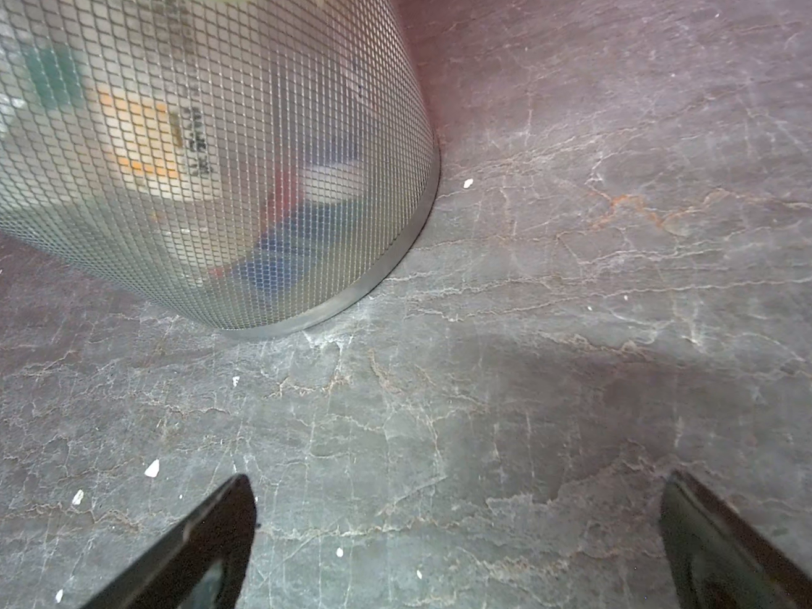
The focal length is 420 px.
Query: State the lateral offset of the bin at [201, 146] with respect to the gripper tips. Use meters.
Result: Left 0.088 metres.
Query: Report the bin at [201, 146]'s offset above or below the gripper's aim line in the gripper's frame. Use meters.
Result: Up 0.055 metres.
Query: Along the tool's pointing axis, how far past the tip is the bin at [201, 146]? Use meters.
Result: 0.091 metres.
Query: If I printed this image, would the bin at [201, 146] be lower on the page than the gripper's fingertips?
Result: No.
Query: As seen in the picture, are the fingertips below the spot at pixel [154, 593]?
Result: No.
